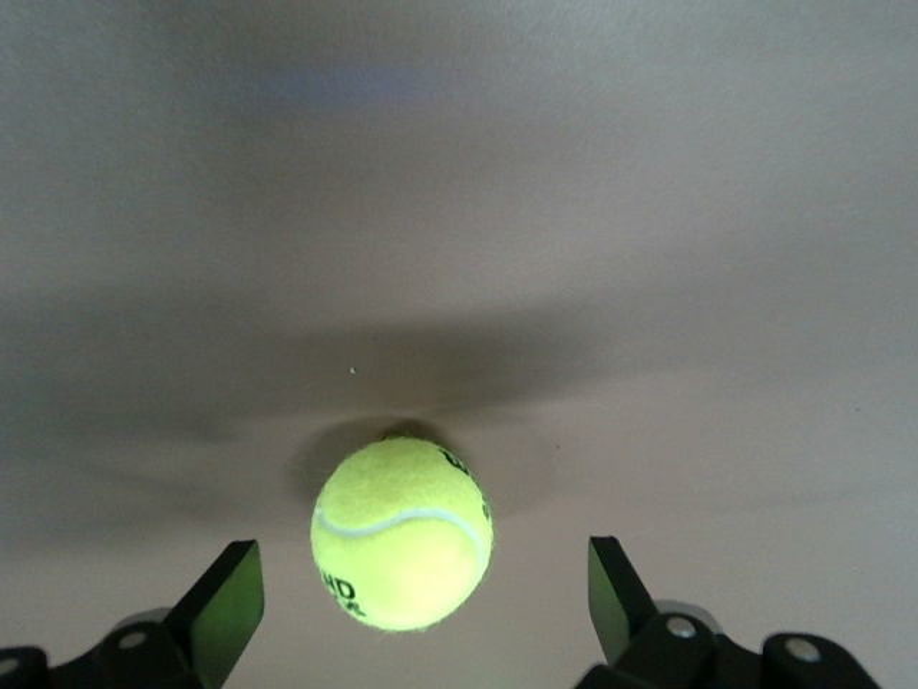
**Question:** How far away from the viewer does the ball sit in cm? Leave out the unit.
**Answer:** 18.0

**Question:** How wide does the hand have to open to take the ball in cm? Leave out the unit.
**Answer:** 6.2

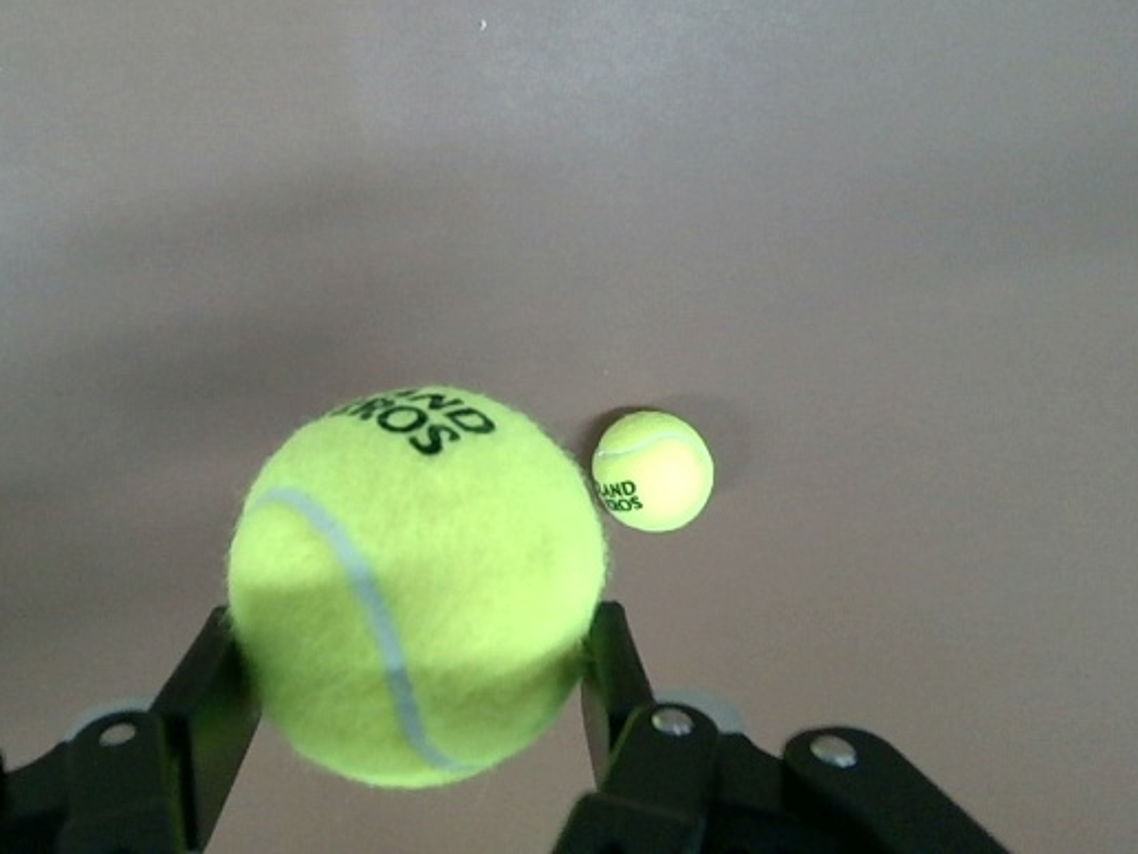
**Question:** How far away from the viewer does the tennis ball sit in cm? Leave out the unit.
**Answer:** 12.9

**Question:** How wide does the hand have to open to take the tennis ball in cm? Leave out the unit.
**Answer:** 6.4

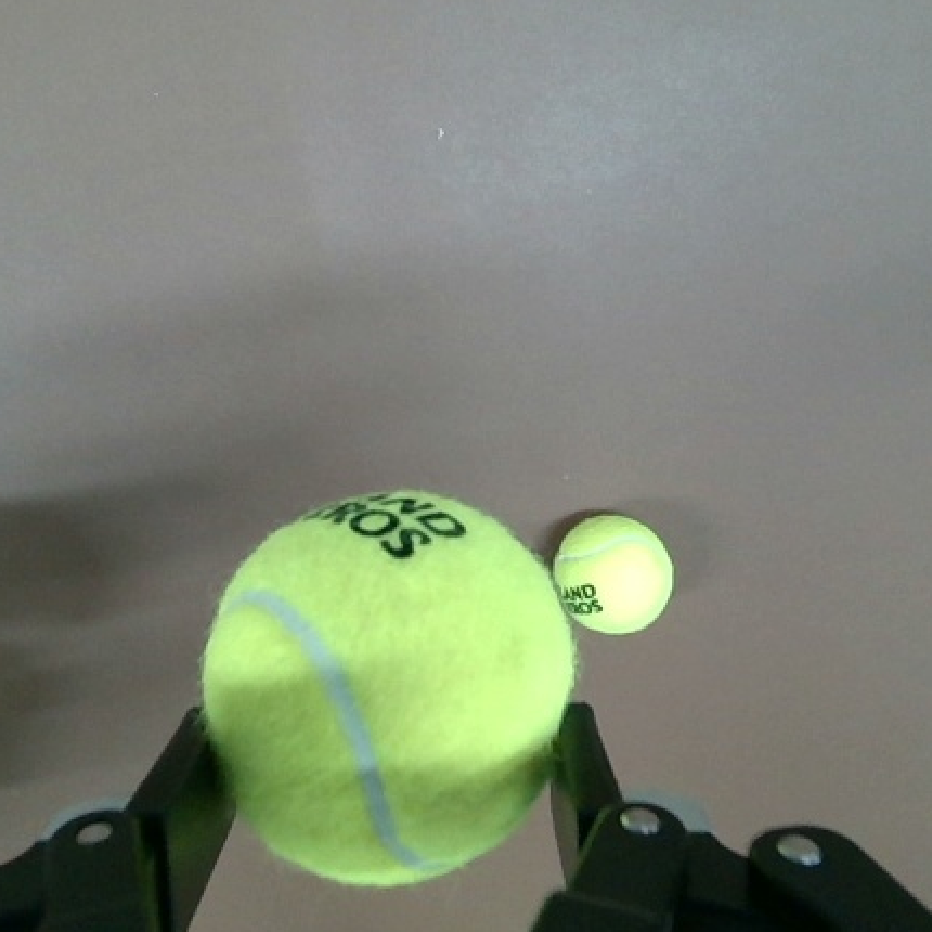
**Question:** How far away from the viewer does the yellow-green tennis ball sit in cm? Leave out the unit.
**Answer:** 12.6

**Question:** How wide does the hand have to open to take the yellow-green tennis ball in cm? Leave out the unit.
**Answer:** 6.1

